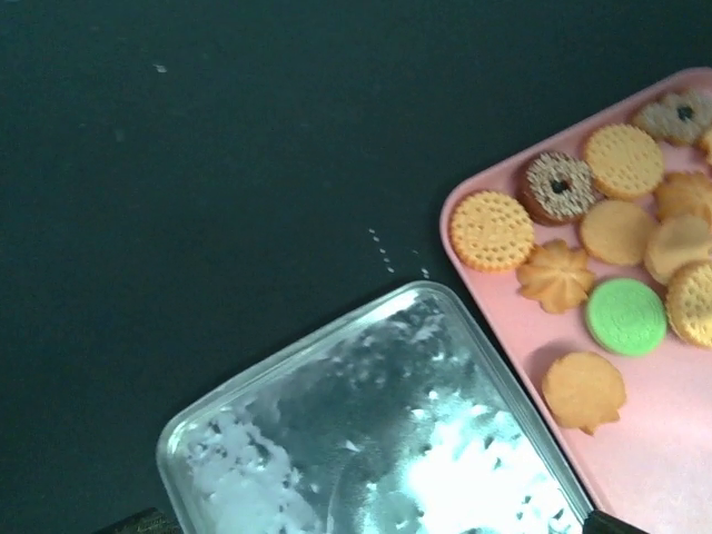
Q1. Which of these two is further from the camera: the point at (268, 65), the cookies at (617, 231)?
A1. The point at (268, 65).

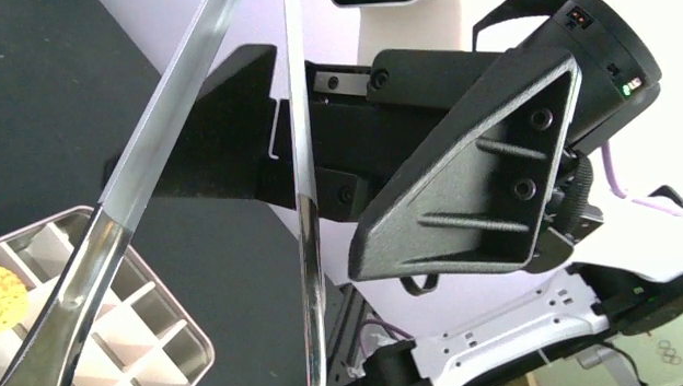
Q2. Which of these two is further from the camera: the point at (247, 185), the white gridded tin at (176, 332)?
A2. The white gridded tin at (176, 332).

